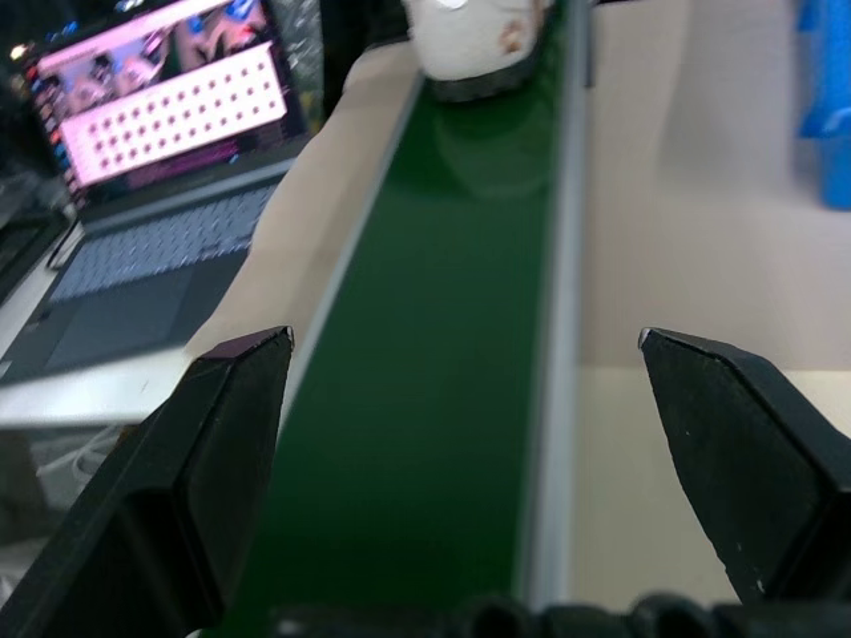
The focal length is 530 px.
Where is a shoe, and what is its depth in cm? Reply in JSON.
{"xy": [476, 47], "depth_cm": 25.3}
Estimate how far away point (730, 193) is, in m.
0.26
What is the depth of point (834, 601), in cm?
6.1
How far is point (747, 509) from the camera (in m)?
0.07
